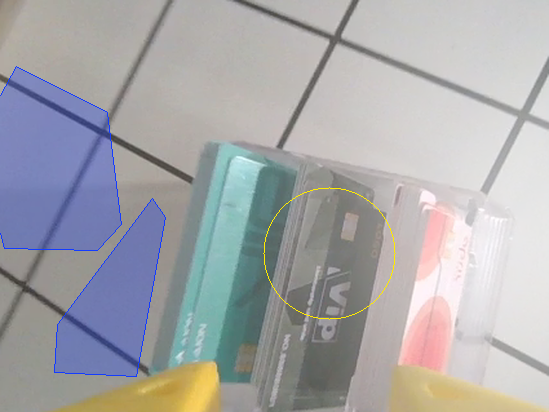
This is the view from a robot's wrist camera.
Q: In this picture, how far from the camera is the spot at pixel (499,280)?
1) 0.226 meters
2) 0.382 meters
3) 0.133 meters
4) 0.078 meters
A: 1) 0.226 meters
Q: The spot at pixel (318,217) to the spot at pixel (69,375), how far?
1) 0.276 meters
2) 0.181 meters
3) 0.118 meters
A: 2) 0.181 meters
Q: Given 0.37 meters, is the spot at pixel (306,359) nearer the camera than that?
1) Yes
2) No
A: 1) Yes
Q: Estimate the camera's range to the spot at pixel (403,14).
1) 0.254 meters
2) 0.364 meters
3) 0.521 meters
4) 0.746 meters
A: 1) 0.254 meters
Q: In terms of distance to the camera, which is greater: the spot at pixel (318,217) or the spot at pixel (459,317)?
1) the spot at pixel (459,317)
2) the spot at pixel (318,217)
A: 1) the spot at pixel (459,317)
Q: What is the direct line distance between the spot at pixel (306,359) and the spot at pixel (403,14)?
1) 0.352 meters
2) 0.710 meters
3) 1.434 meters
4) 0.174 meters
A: 4) 0.174 meters
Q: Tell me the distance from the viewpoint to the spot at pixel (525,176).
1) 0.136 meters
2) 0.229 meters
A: 2) 0.229 meters
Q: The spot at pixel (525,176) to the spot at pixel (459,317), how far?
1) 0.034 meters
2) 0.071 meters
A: 2) 0.071 meters
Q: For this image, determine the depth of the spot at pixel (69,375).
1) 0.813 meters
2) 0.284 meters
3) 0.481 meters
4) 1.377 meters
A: 2) 0.284 meters
